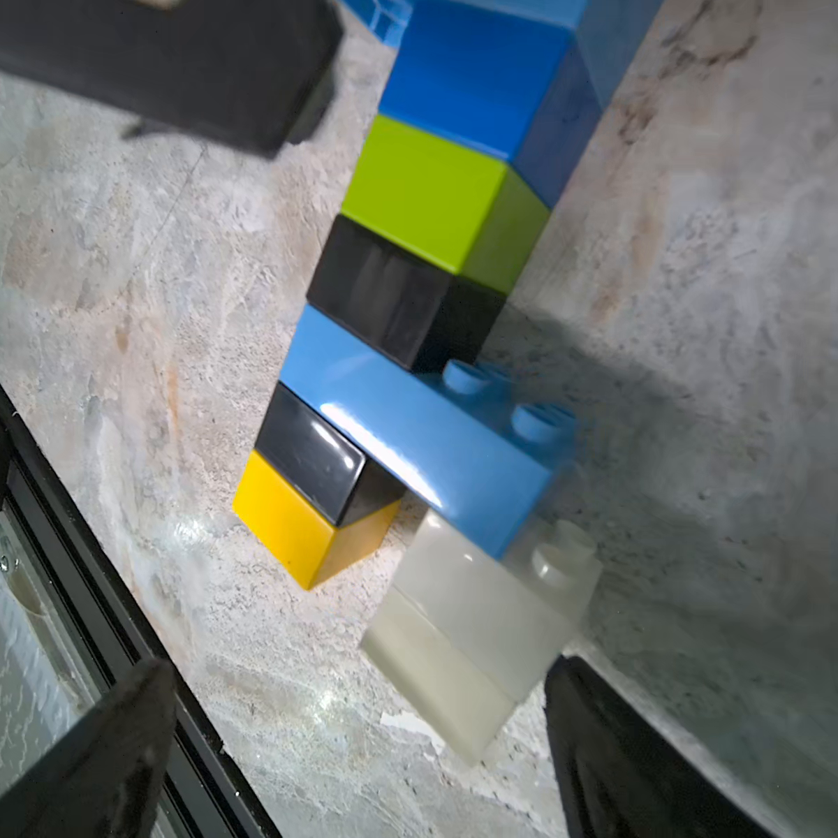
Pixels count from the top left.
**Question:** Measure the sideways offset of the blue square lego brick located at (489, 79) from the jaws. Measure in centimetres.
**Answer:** Something like 2.2 centimetres right.

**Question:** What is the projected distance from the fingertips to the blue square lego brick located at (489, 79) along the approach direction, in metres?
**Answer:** About 0.031 metres along the axis.

